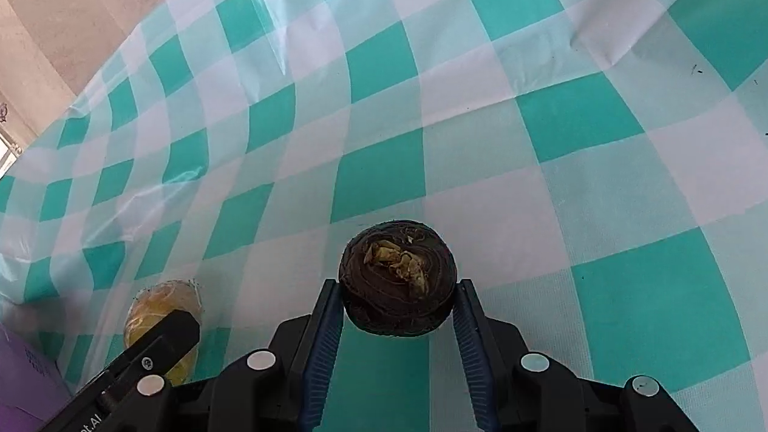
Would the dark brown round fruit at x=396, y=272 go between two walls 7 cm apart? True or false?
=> True
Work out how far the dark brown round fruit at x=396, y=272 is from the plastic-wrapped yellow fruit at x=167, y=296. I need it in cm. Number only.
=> 12.7
